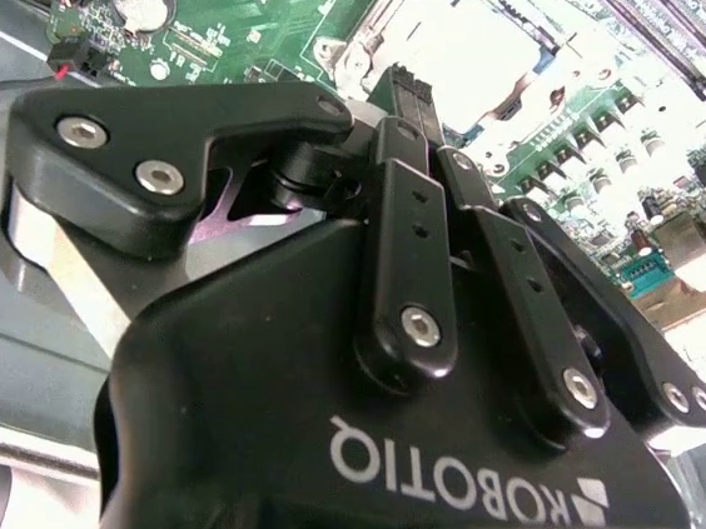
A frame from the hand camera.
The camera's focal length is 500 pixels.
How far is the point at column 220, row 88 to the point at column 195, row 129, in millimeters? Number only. 18
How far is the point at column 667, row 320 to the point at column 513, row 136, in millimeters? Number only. 141
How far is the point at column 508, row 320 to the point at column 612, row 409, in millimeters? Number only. 26
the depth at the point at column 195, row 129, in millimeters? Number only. 96
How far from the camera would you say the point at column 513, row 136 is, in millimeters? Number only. 215
